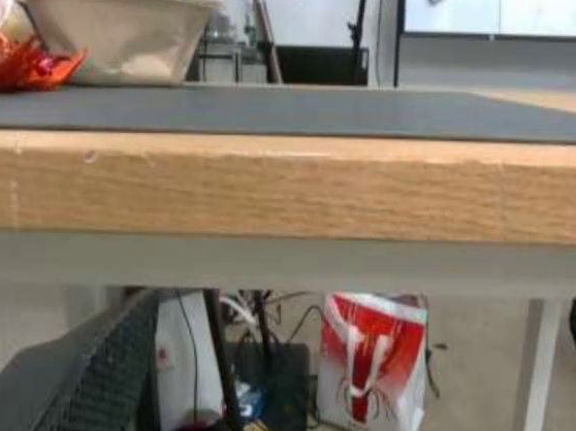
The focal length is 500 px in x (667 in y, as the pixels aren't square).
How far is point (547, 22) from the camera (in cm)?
244.3
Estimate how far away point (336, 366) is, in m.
1.436
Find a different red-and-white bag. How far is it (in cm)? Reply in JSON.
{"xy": [371, 370], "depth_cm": 137.0}
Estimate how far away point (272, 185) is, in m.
0.156
